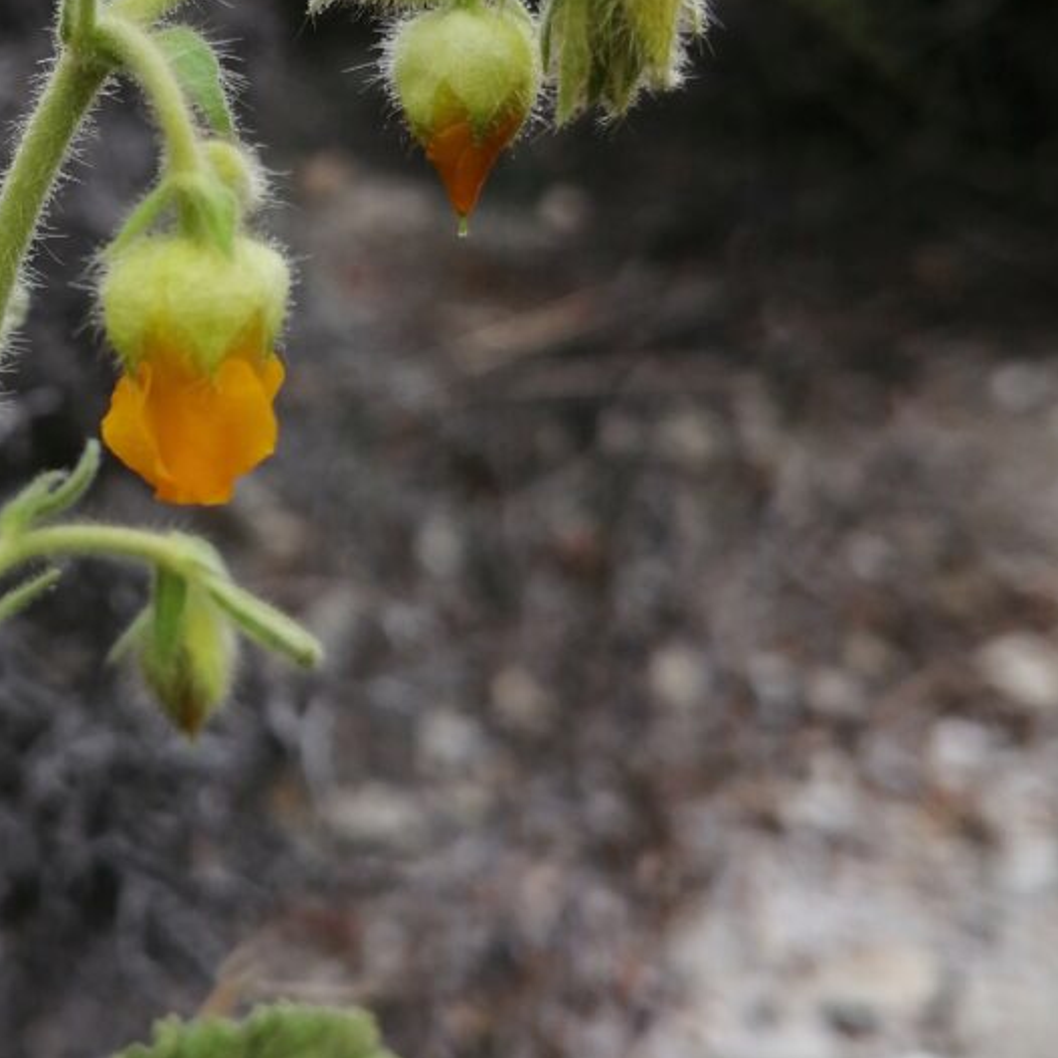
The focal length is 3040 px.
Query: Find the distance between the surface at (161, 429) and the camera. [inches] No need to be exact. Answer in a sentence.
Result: From the viewpoint of this photo, the surface at (161, 429) is 7 in away.
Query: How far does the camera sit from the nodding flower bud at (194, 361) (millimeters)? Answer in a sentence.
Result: The range from the camera to the nodding flower bud at (194, 361) is 182 mm.
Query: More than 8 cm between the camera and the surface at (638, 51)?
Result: Yes
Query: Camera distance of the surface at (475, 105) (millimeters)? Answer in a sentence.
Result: Relative to the camera, the surface at (475, 105) sits at a depth of 189 mm.
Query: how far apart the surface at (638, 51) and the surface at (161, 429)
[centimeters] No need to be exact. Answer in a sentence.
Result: The distance of the surface at (638, 51) from the surface at (161, 429) is about 4 cm.
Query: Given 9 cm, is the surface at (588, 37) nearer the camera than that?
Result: No
